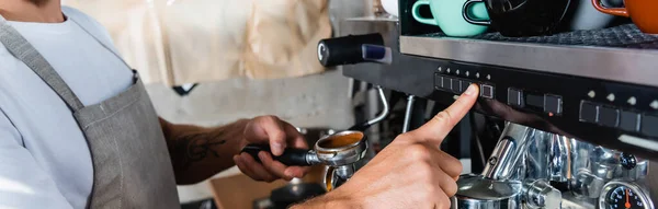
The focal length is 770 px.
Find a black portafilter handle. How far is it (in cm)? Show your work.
Pixel: (284, 158)
Edge pixels: (242, 148), (312, 164)
Apparent size = sqrt((312 - 242)^2 + (164 - 148)^2) = 72 px
Actual size: about 10.5 cm
Distance = focal length * actual size / apparent size = 770 * 10.5 / 72 = 112.3 cm
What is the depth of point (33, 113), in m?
1.01
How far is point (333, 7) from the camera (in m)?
1.71
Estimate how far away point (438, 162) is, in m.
0.90
